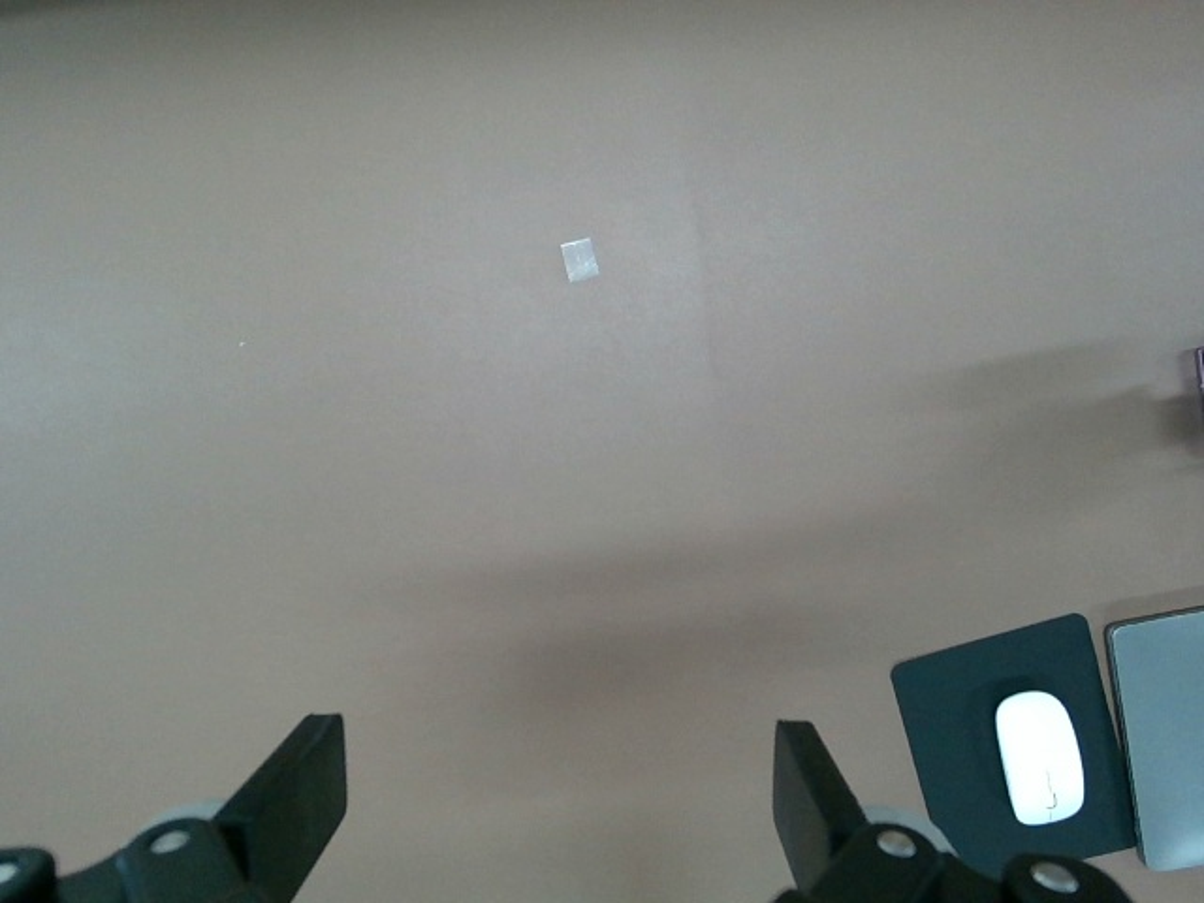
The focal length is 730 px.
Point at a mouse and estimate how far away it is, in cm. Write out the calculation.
Location: (1039, 757)
Edges: (1029, 691), (1052, 822)
Size in pixels = √((1052 - 1029)² + (822 - 691)²) = 133 px
Actual size ≈ 11.0 cm
Distance = focal length · actual size / size in pixels = 730 · 11.0 / 133 = 60.4 cm
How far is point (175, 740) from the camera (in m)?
0.618
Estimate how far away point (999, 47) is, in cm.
54.0
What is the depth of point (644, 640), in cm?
59.6
